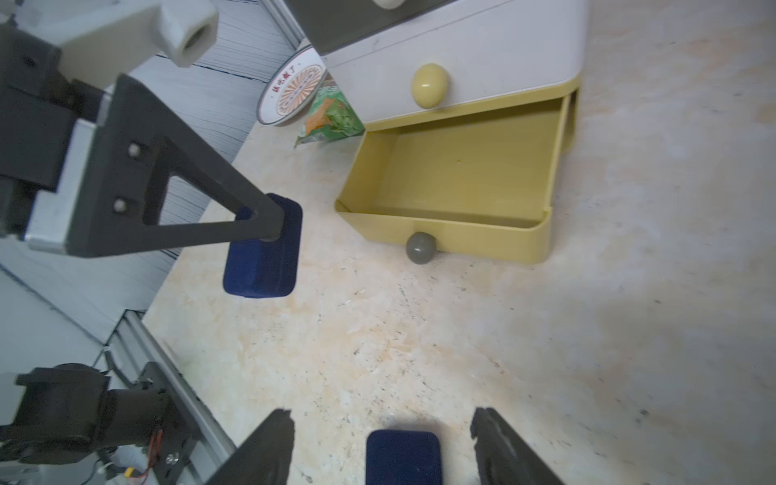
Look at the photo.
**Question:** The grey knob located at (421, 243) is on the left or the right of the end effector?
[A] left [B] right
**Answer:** [B] right

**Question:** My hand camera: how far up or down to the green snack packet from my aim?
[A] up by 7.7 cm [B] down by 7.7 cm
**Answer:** [A] up by 7.7 cm

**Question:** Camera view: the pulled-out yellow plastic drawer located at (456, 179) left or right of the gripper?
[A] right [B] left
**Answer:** [A] right

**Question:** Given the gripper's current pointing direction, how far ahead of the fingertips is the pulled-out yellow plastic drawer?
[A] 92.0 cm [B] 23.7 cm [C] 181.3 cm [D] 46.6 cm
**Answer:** [B] 23.7 cm

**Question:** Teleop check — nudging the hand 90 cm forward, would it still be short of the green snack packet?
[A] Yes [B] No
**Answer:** [B] No

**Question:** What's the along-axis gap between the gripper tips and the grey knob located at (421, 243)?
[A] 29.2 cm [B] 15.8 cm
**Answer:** [B] 15.8 cm

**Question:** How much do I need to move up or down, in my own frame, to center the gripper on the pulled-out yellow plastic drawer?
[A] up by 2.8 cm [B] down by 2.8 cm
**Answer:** [A] up by 2.8 cm

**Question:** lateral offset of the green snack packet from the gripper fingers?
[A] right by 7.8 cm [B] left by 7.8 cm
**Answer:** [B] left by 7.8 cm

